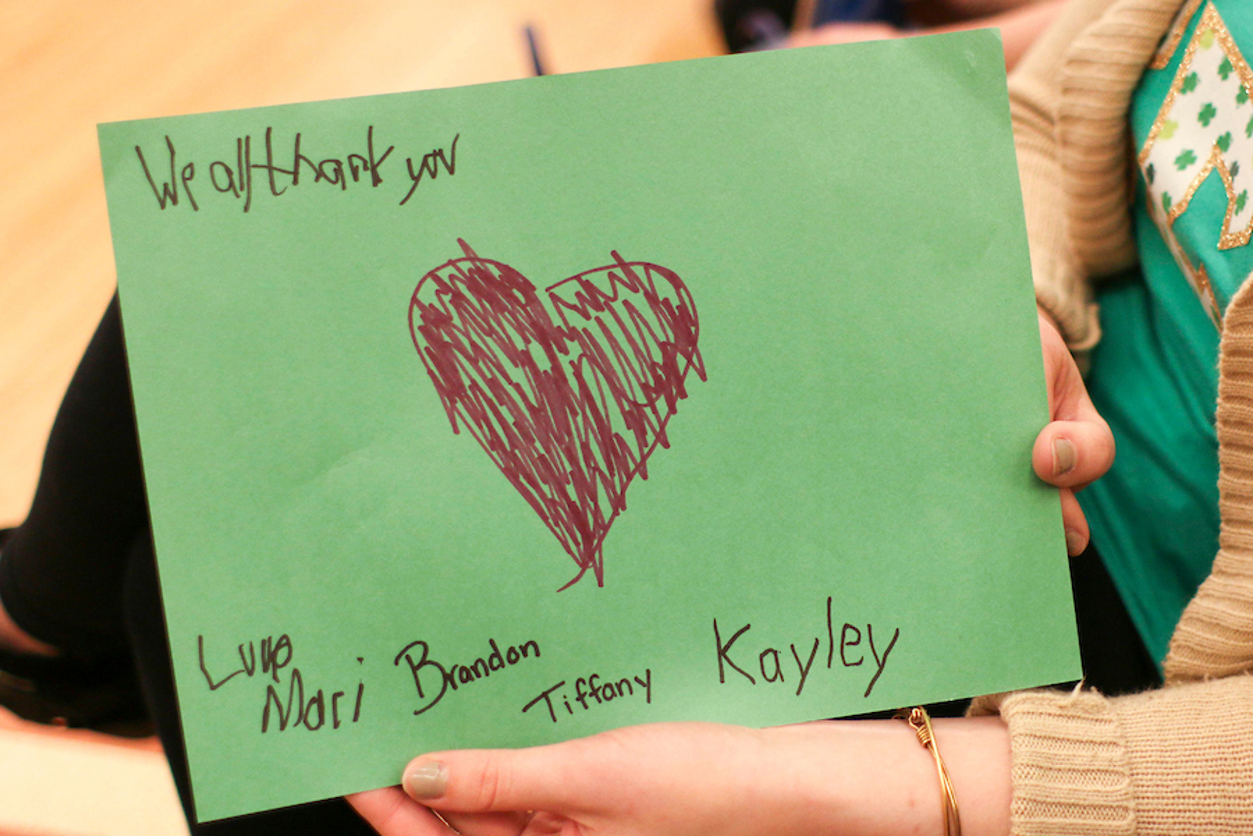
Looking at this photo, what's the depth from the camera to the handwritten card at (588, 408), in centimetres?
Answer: 28.8 cm
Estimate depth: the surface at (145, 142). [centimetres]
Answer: 27.5 cm
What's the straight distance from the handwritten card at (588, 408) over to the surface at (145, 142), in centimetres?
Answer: 15.3 cm
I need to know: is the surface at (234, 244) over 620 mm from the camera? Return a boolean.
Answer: False
